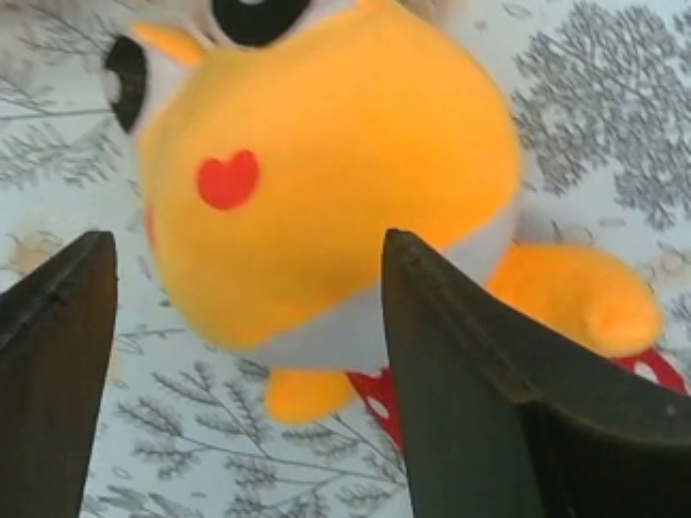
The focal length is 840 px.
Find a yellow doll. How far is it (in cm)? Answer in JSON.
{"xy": [328, 123], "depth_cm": 18.1}
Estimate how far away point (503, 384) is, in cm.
8.1
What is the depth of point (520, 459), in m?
0.072
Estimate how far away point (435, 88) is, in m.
0.183
